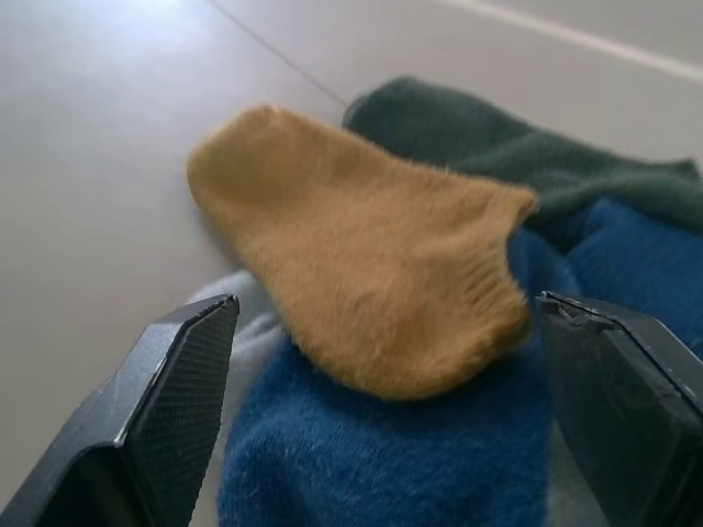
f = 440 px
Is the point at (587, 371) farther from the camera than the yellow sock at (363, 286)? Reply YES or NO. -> NO
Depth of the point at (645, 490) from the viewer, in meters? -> Approx. 0.063 meters
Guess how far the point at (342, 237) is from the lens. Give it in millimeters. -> Approx. 141 millimeters
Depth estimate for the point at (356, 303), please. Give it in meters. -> Approx. 0.114 meters
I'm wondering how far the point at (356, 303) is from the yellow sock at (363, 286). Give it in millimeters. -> Approx. 7 millimeters
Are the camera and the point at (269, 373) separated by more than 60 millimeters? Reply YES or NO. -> YES
